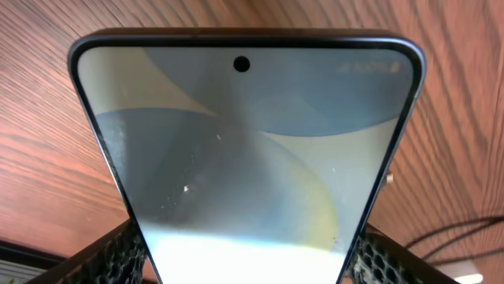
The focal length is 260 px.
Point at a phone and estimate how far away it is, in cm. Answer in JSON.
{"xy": [249, 118], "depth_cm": 6.0}
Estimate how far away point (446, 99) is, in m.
0.171
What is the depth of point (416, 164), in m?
0.225
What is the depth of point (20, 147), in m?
0.186
